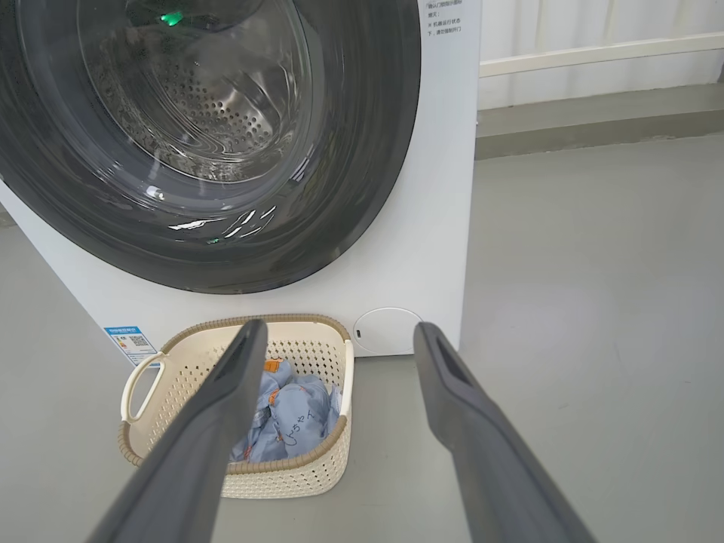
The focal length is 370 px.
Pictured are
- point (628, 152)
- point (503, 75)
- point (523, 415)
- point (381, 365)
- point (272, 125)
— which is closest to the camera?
point (272, 125)

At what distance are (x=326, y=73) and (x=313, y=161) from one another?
8.4cm

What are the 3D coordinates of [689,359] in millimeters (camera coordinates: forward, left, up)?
(552, -463, -124)

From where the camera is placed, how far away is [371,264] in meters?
0.487

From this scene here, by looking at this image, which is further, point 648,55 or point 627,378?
point 648,55

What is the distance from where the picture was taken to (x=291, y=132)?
1.330 ft

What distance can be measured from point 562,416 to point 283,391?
0.367m

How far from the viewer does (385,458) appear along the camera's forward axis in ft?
1.617

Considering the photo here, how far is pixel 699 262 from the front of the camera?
0.701 meters

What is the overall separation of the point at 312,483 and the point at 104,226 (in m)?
0.382

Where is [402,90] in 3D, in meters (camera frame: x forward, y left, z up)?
(0.306, -0.033, 0.147)

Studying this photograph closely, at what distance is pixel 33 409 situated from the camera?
24.48 inches

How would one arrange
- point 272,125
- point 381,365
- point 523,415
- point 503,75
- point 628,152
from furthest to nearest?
point 503,75 → point 628,152 → point 381,365 → point 523,415 → point 272,125

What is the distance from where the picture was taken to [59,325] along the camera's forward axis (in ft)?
2.663

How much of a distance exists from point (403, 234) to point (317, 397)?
232 mm

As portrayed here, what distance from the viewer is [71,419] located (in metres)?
0.597

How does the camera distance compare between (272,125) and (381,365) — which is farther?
(381,365)

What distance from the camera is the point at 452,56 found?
34.1 centimetres

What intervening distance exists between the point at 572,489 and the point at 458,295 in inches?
10.03

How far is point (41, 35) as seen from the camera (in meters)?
0.331

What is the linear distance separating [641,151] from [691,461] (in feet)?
2.995

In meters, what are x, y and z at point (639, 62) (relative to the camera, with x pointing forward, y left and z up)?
(1.220, -0.881, 0.662)

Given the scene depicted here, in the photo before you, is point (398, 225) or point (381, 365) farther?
point (381, 365)
